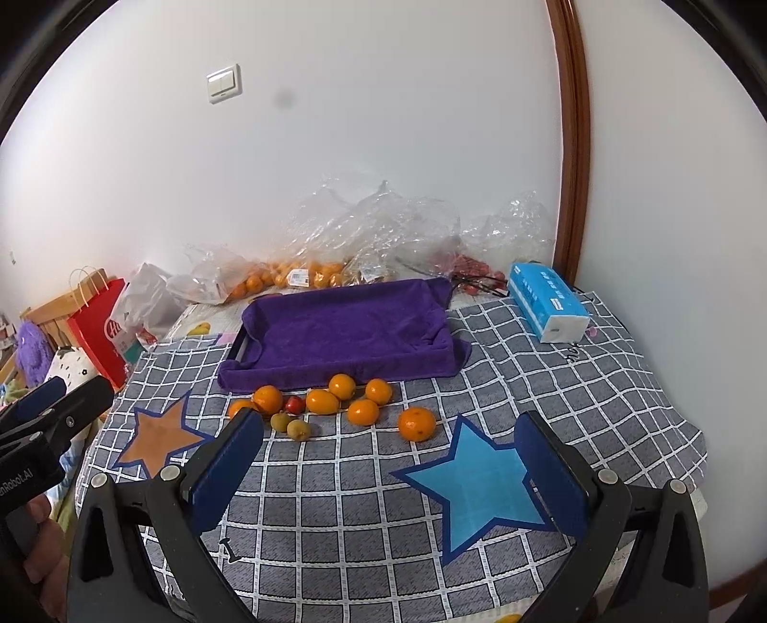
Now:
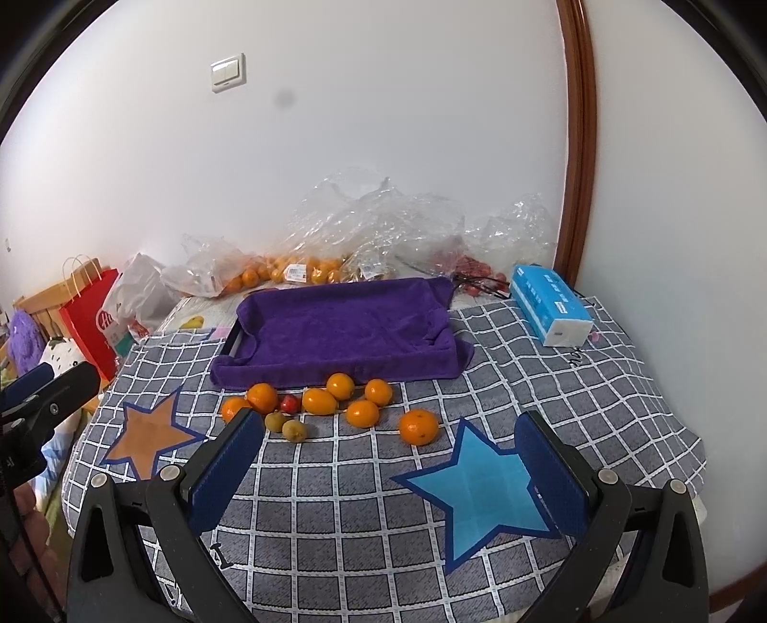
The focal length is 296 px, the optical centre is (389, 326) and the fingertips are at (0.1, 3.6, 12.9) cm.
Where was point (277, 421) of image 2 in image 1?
[282, 422]
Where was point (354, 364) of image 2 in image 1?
[356, 365]
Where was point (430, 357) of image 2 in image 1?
[429, 356]
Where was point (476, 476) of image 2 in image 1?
[473, 471]
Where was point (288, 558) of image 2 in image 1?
[293, 550]
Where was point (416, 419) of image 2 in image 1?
[413, 417]
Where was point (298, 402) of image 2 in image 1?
[302, 403]
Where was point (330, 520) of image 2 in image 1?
[332, 514]
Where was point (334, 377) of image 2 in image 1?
[336, 378]
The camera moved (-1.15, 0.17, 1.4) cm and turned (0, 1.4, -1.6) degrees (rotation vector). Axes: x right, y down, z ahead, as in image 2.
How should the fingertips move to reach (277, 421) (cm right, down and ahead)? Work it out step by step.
In image 1: (282, 422)
Lens distortion: small
Corrected for the turn = (282, 422) rotated by (0, -1.4, 1.6) degrees = (271, 420)
Shift in x = 271 − 277 = -6 px, too small to triangulate
Estimated depth ≈ 31.0 cm
Right of the camera ≈ -12.8 cm
Down from the camera ≈ 11.0 cm
Offset = (right, down, depth) − fingertips = (-12.8, 11.0, 31.0) − (0.1, 3.6, 12.9) = (-12.9, 7.4, 18.1) cm
Between the fingers? no
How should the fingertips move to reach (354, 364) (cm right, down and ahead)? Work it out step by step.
In image 1: (356, 365)
Lens distortion: small
Corrected for the turn = (356, 365) rotated by (0, -1.4, 1.6) degrees = (348, 364)
Shift in x = 348 − 354 = -6 px, too small to triangulate
Estimated depth ≈ 36.1 cm
Right of the camera = (x − centre x) × depth ÷ focal length = (354 − 389) × 36.1 ÷ 296 = -4.3 cm
Down from the camera = (y − centre y) × depth ÷ focal length = (364 − 326) × 36.1 ÷ 296 = 4.6 cm
Offset = (right, down, depth) − fingertips = (-4.3, 4.6, 36.1) − (0.1, 3.6, 12.9) = (-4.4, 1.0, 23.2) cm
Between the fingers? no
